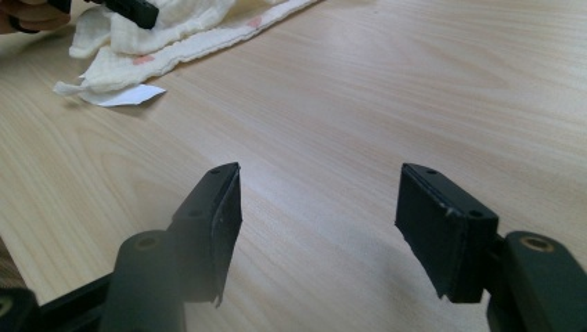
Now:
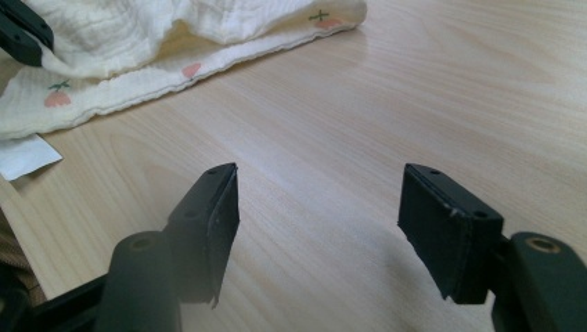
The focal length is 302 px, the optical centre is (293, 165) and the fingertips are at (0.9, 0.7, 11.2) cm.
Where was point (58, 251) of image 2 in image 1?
[51, 265]
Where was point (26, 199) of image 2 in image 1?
[20, 217]
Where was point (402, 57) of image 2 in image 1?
[371, 70]
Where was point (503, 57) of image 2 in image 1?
[463, 66]
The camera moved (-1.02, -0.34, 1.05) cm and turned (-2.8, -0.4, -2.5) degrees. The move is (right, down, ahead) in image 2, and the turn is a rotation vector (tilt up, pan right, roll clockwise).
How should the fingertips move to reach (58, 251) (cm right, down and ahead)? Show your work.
In image 1: (51, 265)
Lens distortion: small
With the camera's turn undone = (51, 265) rotated by (2.8, 0.4, 2.5) degrees = (54, 238)
Disparity in y = 238 - 251 = -13 px
Pixels from centre = 238 - 165 = 73 px
Depth = (focal length · move down - pixels from centre · move ahead) / disparity = (302 · (-0.34) - 73 · 1.05) / (-13) = (-102.68 - 76.65) / (-13) = -179.33 / (-13) = 13.8 cm
Right of the camera = (x - centre x) · depth / focal length = (58 - 293) · 13.8 / 302 = -10.7 cm
Down from the camera = (y - centre y) · depth / focal length = (251 - 165) · 13.8 / 302 = 3.9 cm
Offset = (right, down, depth) - fingertips = (-10.7, 3.9, 13.8) - (0.9, 0.7, 11.2) = (-11.6, 3.2, 2.6) cm
Is that point where the fingertips would close? no
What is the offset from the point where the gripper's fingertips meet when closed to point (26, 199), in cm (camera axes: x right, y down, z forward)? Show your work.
In image 1: (20, 217)
Lens distortion: small
With the camera's turn undone = (20, 217) rotated by (2.8, 0.4, 2.5) degrees = (24, 190)
Disparity in y = 190 - 199 = -9 px, too small to triangulate
Estimated depth ≈ 16.9 cm
Right of the camera ≈ -15.1 cm
Down from the camera ≈ 1.9 cm
Offset = (right, down, depth) - fingertips = (-15.1, 1.9, 16.9) - (0.9, 0.7, 11.2) = (-16.0, 1.2, 5.7) cm
Is that point where the fingertips would close? no
